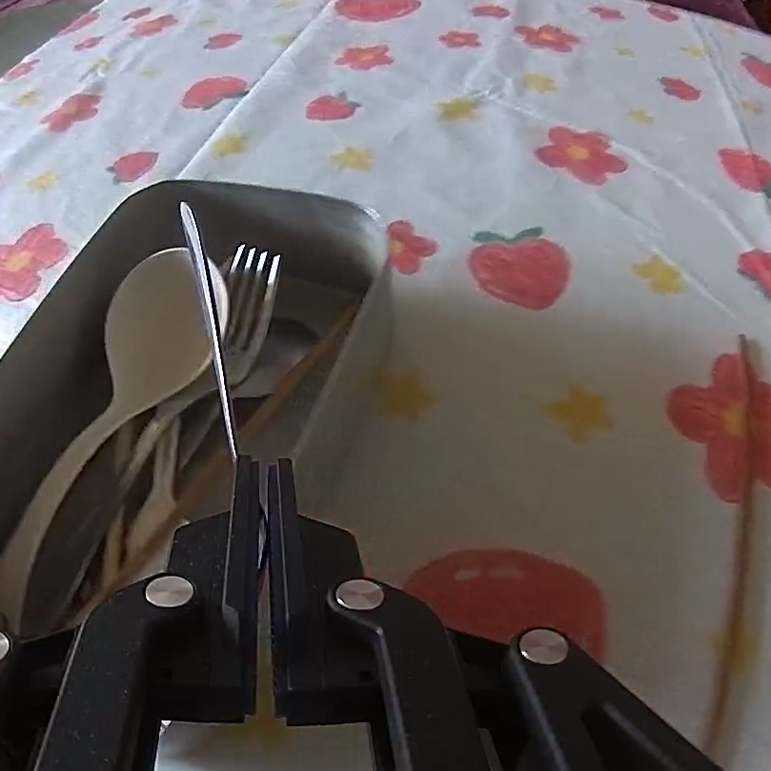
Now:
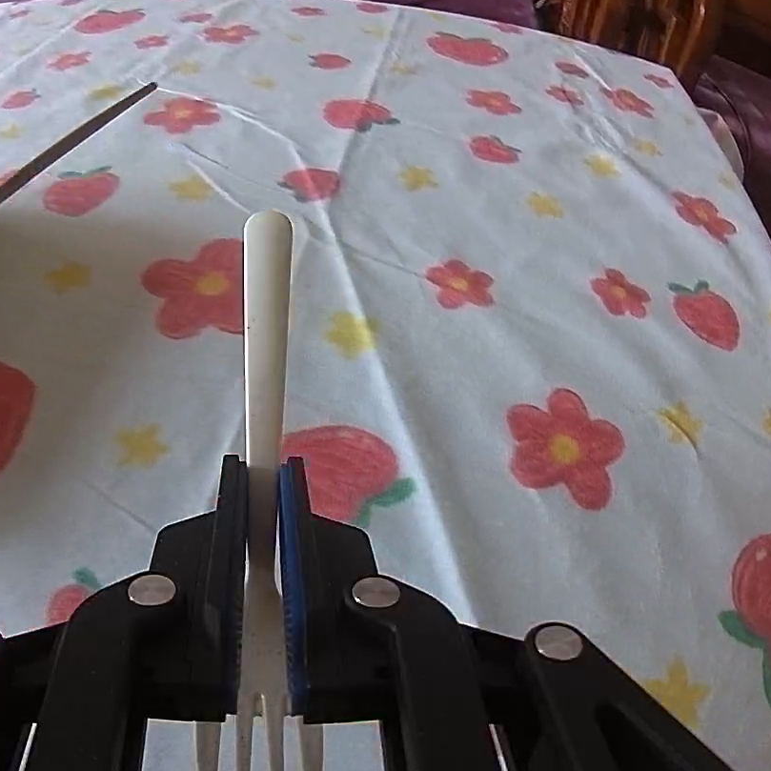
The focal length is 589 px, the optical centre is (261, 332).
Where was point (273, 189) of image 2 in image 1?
[736, 279]
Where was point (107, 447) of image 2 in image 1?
[702, 658]
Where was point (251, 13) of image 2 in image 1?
[547, 10]
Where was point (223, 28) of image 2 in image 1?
[532, 27]
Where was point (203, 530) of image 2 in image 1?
on the gripper
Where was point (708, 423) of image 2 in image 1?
out of view
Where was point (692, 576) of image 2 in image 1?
out of view
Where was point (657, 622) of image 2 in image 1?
out of view
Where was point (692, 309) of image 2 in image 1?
out of view
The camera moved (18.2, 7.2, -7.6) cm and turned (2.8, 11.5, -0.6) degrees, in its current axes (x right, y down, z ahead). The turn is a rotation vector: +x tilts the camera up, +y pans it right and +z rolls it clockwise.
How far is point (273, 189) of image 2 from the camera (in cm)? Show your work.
Same point in image 1: (736, 279)
Lens distortion: too large to triangulate
Depth ≈ 34.0 cm
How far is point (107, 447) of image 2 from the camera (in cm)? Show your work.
Same point in image 1: (702, 658)
Lens distortion: too large to triangulate
Depth ≈ 23.0 cm
